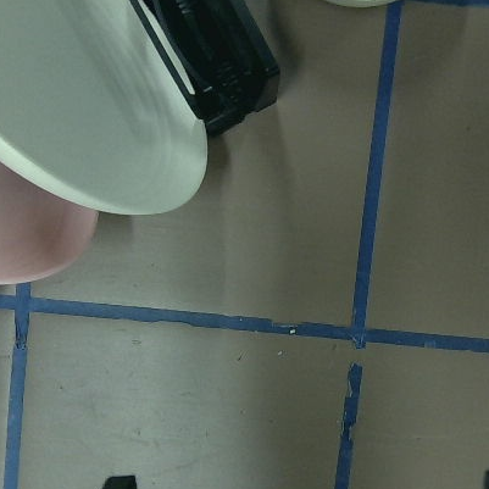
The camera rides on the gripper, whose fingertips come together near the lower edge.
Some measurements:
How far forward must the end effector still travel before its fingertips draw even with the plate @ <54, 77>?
0.158 meters
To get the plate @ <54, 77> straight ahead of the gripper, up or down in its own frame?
Up
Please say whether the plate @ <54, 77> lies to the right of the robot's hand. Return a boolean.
False
